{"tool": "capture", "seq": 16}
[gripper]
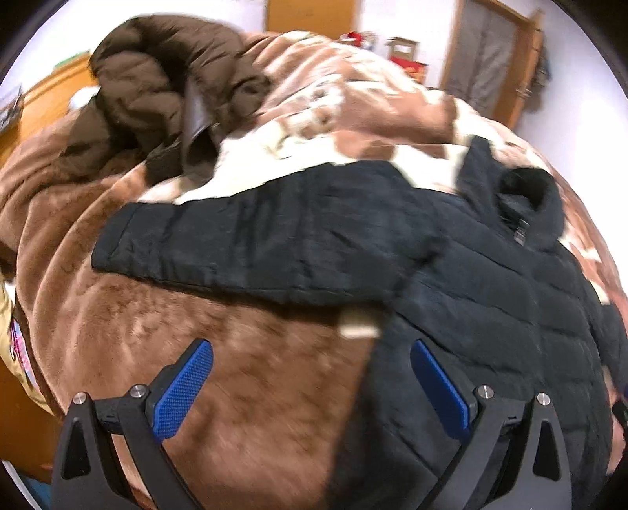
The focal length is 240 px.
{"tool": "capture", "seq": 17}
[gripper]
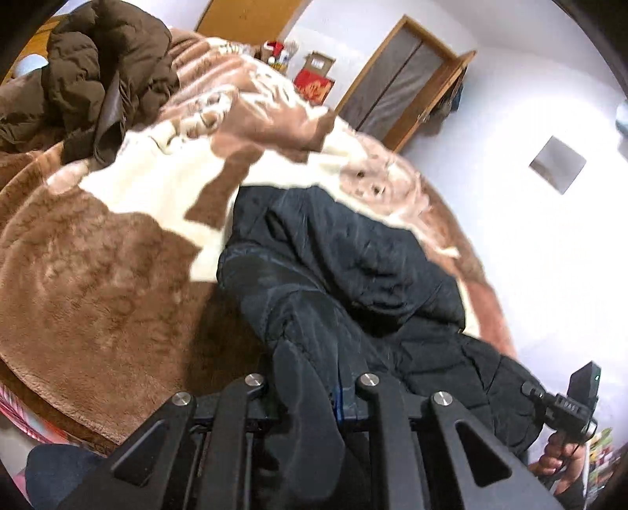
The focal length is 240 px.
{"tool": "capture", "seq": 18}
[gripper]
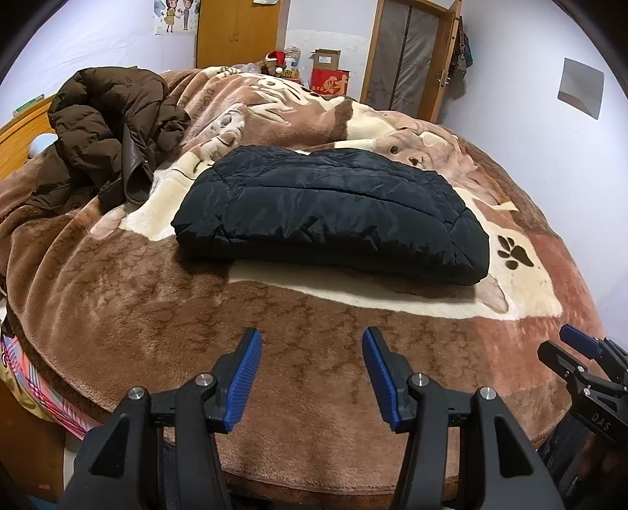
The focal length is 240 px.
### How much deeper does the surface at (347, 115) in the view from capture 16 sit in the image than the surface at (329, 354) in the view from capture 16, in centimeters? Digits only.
25.6

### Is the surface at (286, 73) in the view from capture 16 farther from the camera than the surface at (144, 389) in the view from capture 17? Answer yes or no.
yes

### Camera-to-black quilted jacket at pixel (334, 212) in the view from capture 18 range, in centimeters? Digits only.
29.2

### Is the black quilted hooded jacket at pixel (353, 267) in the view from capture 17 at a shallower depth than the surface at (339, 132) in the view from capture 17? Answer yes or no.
yes

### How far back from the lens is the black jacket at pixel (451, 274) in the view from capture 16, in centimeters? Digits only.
22.0

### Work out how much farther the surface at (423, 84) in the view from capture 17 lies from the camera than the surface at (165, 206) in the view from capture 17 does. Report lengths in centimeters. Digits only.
185.2

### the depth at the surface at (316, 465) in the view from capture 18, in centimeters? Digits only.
17.0

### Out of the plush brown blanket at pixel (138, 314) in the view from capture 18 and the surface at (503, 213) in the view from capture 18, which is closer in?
plush brown blanket at pixel (138, 314) in the view from capture 18

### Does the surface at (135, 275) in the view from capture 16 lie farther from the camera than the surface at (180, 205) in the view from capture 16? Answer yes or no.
no

